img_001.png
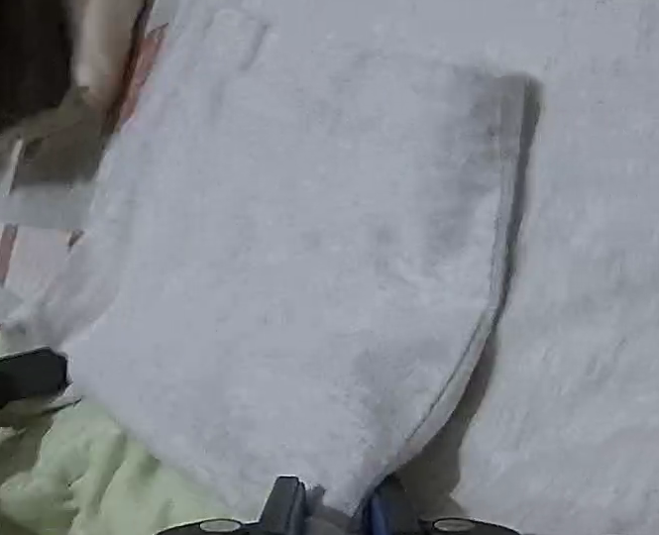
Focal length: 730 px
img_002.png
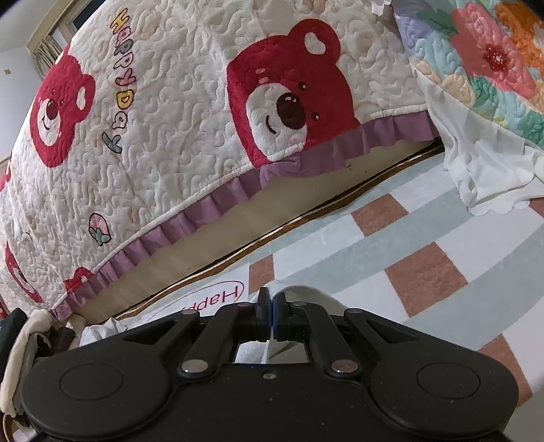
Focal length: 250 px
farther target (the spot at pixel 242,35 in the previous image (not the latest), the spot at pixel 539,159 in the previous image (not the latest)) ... the spot at pixel 242,35 in the previous image (not the latest)
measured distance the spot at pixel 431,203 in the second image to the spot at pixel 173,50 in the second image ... 42 cm
